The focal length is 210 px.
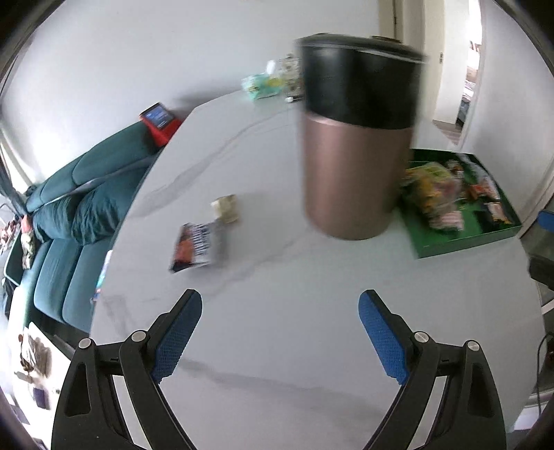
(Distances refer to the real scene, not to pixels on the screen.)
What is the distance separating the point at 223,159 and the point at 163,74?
79.1 centimetres

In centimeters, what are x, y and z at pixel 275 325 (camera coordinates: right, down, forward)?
(-0.4, 10.7, 22.9)

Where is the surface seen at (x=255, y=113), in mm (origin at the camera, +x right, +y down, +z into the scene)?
(-69, -361, 566)

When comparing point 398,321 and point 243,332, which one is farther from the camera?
point 243,332

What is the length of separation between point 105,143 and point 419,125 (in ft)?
4.638

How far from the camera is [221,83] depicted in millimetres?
792

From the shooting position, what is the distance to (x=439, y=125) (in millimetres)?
1925

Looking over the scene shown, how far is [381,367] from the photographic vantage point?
7.09 inches

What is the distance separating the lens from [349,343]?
20.5 cm

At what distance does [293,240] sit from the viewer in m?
0.293

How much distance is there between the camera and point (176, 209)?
0.364 metres

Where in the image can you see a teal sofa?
[66, 222]

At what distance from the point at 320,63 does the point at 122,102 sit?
4.074ft

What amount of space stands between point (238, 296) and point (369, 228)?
189 millimetres

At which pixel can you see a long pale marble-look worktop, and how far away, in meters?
(277, 312), 0.238 meters

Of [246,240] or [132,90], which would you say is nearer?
[246,240]

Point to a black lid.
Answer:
(361, 83)

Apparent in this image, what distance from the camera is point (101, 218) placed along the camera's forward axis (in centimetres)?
81.1

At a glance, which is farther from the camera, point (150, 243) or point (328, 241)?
point (150, 243)

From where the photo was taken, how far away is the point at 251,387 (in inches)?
7.41
